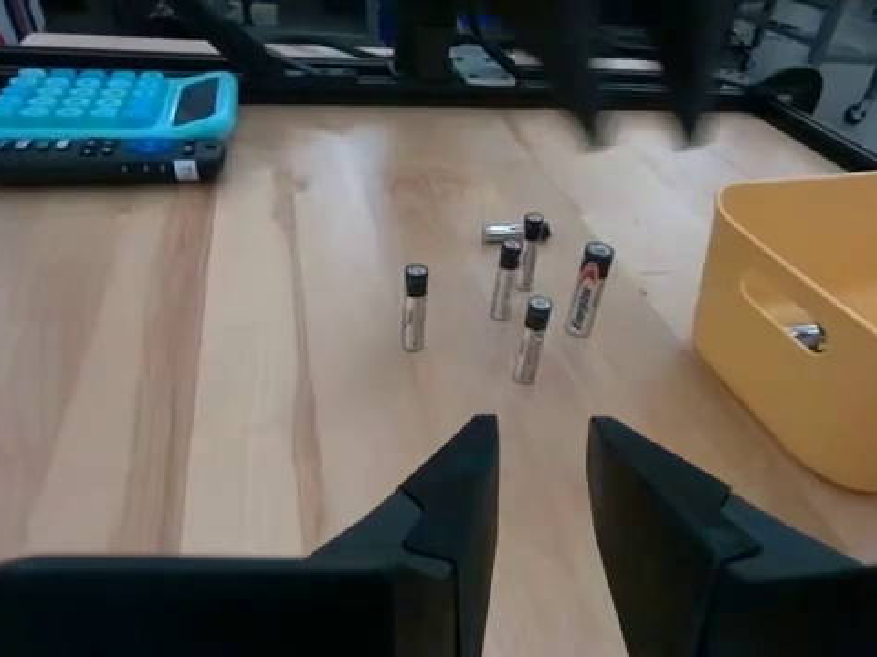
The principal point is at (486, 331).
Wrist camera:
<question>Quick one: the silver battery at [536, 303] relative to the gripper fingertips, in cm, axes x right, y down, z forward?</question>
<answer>[0.9, -3.0, 13.7]</answer>
